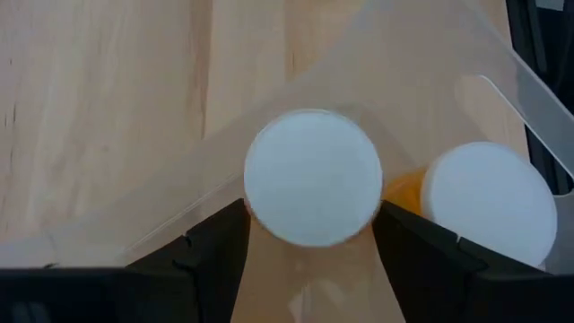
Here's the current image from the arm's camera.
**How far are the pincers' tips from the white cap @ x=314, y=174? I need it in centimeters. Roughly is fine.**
3cm.

